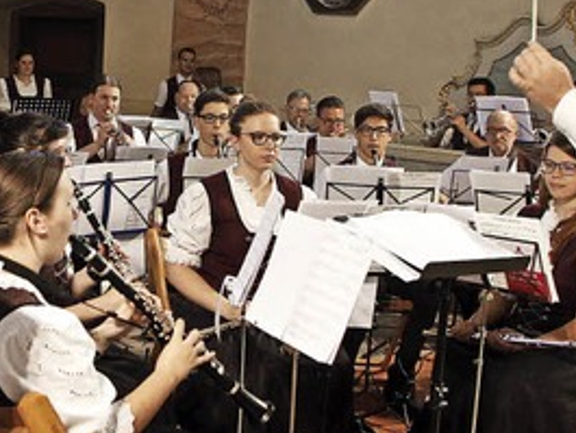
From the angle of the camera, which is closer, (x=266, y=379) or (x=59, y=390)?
(x=59, y=390)

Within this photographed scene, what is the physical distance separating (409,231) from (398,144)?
259 inches

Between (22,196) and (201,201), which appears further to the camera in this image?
(201,201)

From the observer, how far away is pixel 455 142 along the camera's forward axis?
10035 millimetres

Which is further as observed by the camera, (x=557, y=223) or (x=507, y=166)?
(x=507, y=166)

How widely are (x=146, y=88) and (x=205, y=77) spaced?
940mm

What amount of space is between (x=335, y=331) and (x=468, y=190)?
3.54 metres

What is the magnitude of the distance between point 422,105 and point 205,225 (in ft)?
22.8

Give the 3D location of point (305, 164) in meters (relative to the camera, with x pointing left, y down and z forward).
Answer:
(-0.10, -0.30, 7.30)

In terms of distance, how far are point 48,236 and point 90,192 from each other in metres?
2.04

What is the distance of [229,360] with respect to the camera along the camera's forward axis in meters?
4.26

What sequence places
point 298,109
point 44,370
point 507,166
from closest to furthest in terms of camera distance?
1. point 44,370
2. point 507,166
3. point 298,109

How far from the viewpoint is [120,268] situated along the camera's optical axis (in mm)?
3505

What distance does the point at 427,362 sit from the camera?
6519mm

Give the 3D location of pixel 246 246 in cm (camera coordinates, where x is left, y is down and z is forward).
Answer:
(15, 11, 474)

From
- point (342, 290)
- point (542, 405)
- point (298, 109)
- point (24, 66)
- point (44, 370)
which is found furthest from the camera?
point (24, 66)

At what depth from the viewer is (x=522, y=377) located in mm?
4258

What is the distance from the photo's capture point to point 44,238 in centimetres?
297

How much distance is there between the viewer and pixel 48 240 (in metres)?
2.98

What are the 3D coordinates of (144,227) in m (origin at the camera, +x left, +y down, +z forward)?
(0.61, 0.05, 5.38)

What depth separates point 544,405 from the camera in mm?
4203

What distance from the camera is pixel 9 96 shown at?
37.2 ft

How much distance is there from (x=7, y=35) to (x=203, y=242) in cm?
1041
